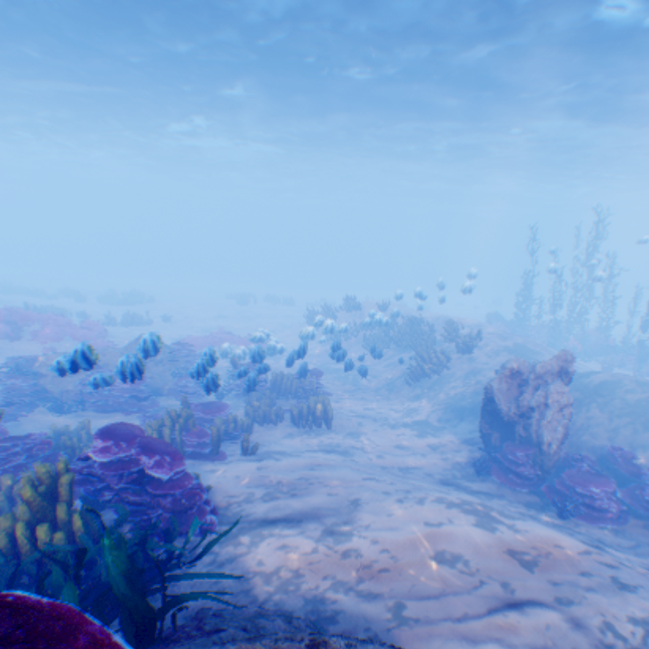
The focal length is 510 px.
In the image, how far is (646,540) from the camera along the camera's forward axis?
27.7 feet

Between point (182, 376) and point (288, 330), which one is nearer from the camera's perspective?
point (182, 376)

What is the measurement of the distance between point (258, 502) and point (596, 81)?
2463cm

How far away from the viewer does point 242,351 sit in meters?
20.3

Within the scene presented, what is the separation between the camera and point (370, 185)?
63.9m

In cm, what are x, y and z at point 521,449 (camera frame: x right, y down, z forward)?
(429, 273, 1044)

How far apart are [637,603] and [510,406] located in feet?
21.3

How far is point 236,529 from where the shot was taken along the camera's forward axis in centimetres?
620

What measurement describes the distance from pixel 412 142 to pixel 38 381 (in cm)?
3127

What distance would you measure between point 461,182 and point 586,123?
1034 inches

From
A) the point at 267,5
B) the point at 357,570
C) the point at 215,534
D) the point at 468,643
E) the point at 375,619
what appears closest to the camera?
the point at 468,643

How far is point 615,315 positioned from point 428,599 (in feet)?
185

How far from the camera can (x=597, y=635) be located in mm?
4084

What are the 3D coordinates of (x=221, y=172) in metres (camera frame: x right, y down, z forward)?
(-11.56, -16.84, 61.72)

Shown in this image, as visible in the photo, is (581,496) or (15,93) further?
(15,93)

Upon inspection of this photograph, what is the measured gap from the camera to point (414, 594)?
4.62 metres

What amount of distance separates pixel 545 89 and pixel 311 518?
82.6 ft

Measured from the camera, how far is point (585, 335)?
28.2 metres

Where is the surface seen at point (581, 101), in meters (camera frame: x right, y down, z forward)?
(12.94, -10.90, 26.25)

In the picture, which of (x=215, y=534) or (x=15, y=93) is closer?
(x=215, y=534)

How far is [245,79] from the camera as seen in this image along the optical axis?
27035mm

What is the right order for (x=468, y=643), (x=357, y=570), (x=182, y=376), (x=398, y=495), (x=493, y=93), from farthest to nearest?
(x=493, y=93), (x=182, y=376), (x=398, y=495), (x=357, y=570), (x=468, y=643)

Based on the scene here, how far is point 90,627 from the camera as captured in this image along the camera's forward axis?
141 cm
